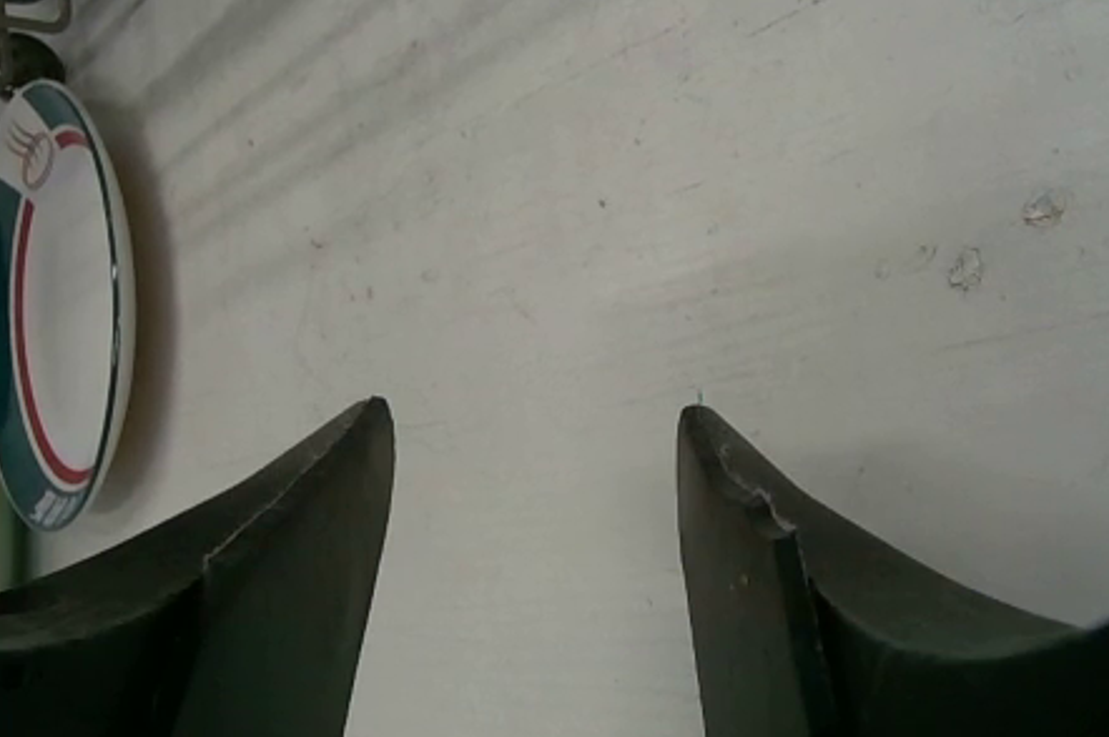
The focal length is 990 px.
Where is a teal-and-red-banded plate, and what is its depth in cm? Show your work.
Position in the image: (53, 259)
Opposite edges: (53, 83), (53, 527)
Apparent size = 527 − 83 = 444 px
True size ≈ 19.5 cm
Distance = focal length × true size / apparent size = 990 × 19.5 / 444 = 43.5 cm
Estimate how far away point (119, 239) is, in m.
0.370
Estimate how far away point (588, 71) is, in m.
0.224
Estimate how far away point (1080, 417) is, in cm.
15.1
